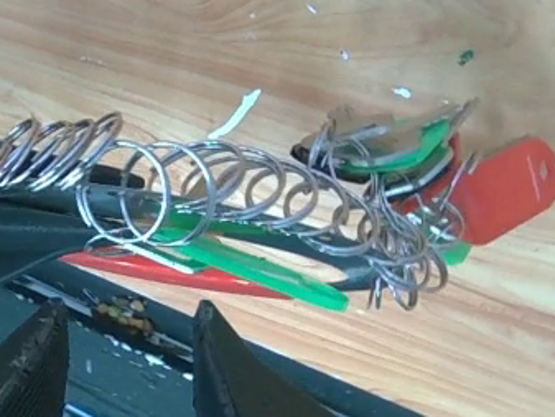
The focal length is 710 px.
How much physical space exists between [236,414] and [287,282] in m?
0.09

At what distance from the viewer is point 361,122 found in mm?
287

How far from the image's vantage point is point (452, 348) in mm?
308

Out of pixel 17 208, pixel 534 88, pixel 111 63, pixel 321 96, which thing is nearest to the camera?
pixel 17 208

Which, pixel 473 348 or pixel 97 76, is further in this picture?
pixel 97 76

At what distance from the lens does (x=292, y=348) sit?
34.1 cm

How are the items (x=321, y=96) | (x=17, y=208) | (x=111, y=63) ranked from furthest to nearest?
(x=111, y=63), (x=321, y=96), (x=17, y=208)

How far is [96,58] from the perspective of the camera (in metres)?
0.33

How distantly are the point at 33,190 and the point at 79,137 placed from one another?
0.02 metres

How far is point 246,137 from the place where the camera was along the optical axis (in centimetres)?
31.0

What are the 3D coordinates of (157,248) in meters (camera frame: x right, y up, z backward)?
(-0.030, -0.010, -0.170)

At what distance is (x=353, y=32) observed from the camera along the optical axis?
10.85 inches

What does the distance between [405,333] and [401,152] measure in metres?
0.14

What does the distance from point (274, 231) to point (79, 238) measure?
5.0 centimetres

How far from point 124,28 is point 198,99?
4.7 centimetres

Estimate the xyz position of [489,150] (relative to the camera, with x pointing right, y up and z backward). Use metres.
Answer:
(0.075, 0.021, -0.272)

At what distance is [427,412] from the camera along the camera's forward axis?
1.062ft

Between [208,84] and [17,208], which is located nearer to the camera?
[17,208]

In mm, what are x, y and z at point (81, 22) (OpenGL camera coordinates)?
(-92, 87, -323)

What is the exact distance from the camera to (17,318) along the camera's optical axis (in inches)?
16.55

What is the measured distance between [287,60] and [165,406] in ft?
0.69

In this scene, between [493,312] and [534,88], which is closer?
[534,88]

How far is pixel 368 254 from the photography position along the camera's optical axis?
17.7 cm
